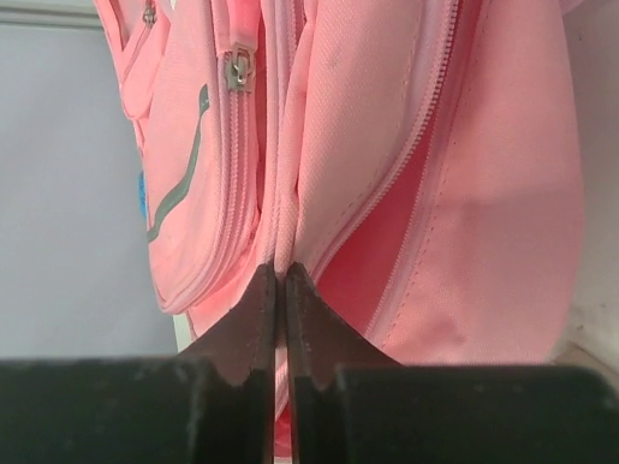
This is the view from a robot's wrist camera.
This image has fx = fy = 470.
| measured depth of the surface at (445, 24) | 0.126 m |
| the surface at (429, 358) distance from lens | 0.182 m |
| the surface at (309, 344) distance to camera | 0.084 m |
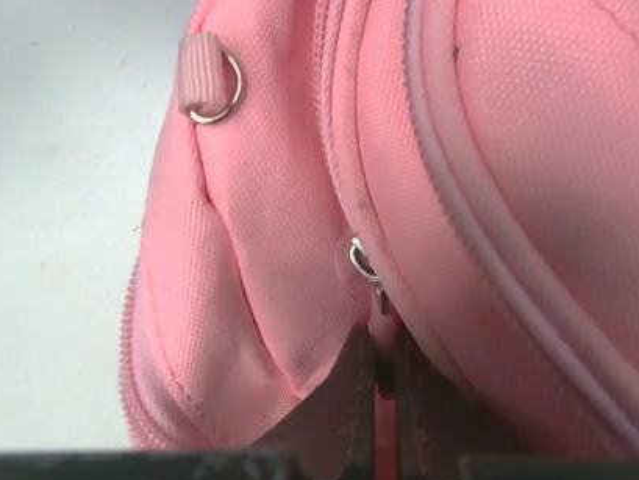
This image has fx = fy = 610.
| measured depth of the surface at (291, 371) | 0.131 m |
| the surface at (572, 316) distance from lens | 0.084 m |
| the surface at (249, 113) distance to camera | 0.120 m |
